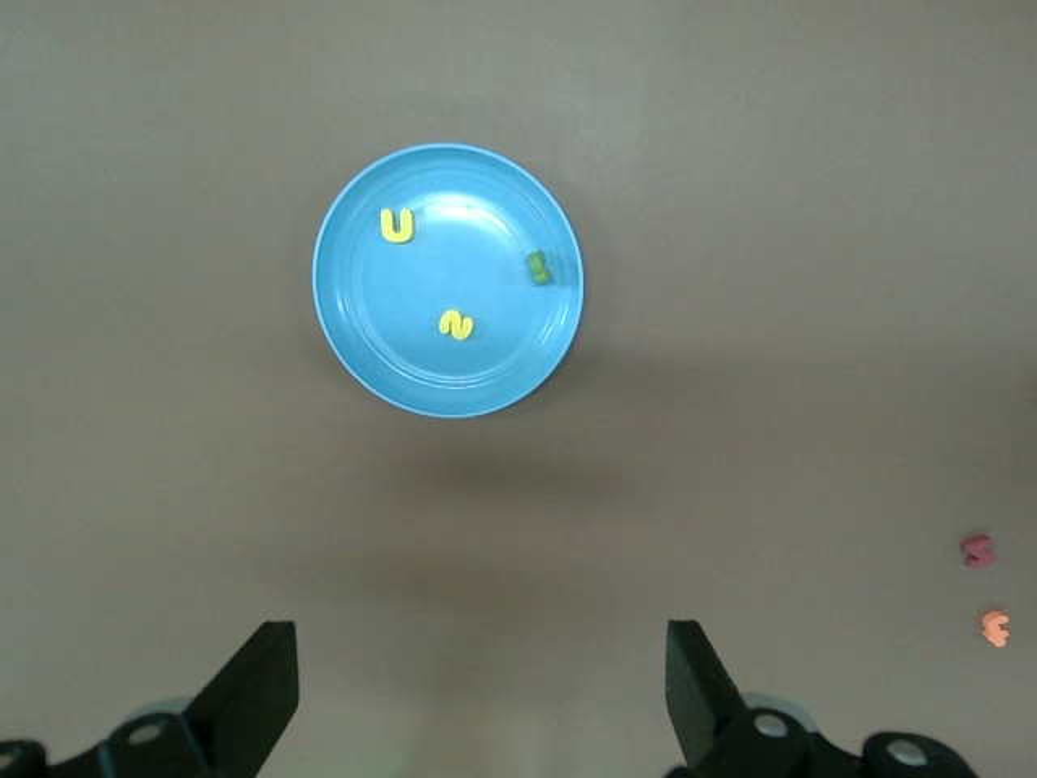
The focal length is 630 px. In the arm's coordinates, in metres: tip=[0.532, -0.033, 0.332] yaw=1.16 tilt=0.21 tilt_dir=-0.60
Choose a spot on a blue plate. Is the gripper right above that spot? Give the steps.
Blue plate: at (397, 292)
Where the gripper would land: (526, 350)
Offset right in the picture ≈ -0.097 m
Offset up in the picture ≈ 0.046 m
Picture right, in the arm's axes = (cos(yaw), sin(yaw)) = (cos(1.16), sin(1.16)) = (0.399, 0.917)
Picture up, in the arm's axes = (-sin(yaw), cos(yaw)) = (-0.917, 0.399)
Move = offset right · picture right + offset up · picture up = -0.097 · (0.399, 0.917) + 0.046 · (-0.917, 0.399) = (-0.081, -0.071) m
Goal = tip + move = (0.532, -0.033) + (-0.081, -0.071) = (0.451, -0.104) m
Distance to move = √((-0.081)² + (-0.071)²) = 0.108 m
Lined up (within 0.02 m)? 0.108 ≥ 0.02, so no
